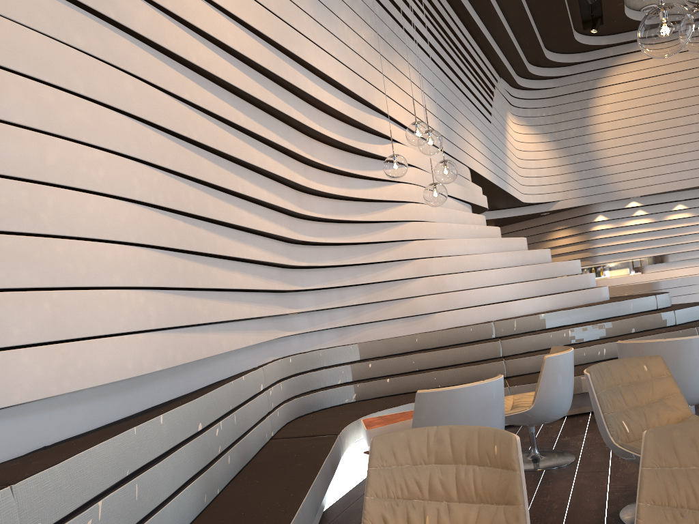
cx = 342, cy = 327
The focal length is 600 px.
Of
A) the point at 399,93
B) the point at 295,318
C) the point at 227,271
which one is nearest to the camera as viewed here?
the point at 227,271

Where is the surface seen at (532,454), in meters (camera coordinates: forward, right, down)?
(4.23, 1.33, 0.90)

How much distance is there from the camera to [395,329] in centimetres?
574

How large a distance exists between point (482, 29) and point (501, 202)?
3381 mm

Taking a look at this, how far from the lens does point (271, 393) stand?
14.9 feet

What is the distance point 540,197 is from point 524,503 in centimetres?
1180

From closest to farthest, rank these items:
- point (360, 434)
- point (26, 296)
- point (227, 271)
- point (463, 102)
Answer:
point (26, 296)
point (227, 271)
point (360, 434)
point (463, 102)

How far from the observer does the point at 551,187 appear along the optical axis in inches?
500

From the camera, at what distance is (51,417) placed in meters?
2.10

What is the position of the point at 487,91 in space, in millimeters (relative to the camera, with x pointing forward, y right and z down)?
(10058, 2427, -3935)

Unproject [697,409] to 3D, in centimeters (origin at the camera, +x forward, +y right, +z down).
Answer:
(502, 296, 69)

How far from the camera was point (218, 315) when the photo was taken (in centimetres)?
333

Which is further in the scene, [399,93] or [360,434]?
[399,93]

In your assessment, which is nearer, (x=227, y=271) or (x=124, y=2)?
(x=124, y=2)

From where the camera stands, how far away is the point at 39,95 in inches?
81.1

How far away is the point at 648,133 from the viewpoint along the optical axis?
40.4 feet

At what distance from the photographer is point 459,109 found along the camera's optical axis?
310 inches

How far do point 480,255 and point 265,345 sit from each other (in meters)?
2.79

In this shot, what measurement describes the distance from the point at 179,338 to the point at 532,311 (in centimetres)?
451

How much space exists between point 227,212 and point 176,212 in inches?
19.9

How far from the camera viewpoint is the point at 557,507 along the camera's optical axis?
330 cm

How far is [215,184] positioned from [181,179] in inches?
12.3

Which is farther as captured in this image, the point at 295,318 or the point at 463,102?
the point at 463,102
